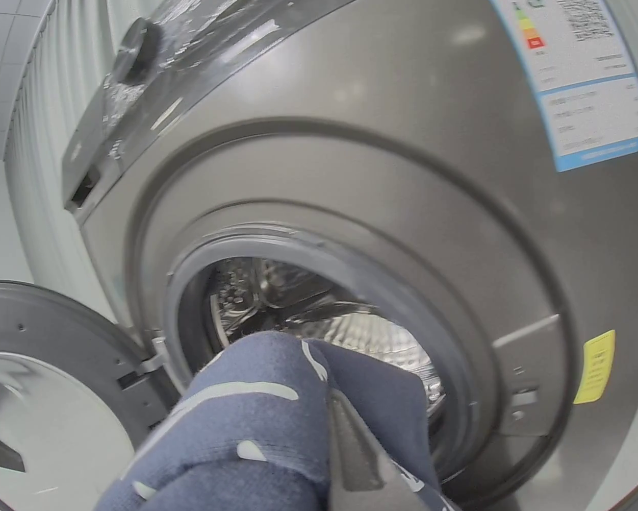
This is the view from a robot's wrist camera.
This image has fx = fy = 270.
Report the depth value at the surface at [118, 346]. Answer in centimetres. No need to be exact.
roughly 26 centimetres
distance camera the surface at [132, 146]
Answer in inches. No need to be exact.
roughly 8 inches
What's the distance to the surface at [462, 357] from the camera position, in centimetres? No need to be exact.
roughly 15 centimetres
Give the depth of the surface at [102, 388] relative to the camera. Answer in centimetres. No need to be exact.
roughly 24 centimetres
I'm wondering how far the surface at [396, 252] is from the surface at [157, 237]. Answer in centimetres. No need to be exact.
roughly 22 centimetres
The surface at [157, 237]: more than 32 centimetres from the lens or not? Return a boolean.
false
